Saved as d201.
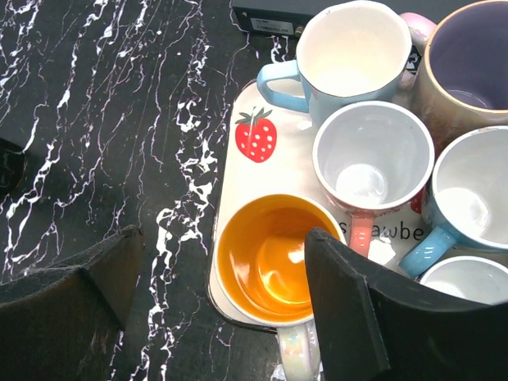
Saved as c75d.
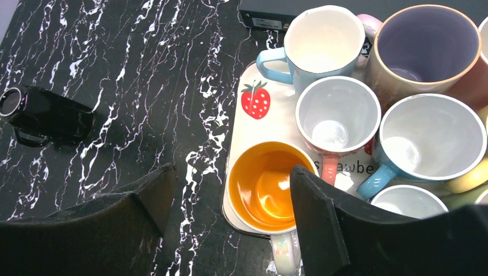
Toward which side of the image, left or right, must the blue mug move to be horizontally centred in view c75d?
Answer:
Left.
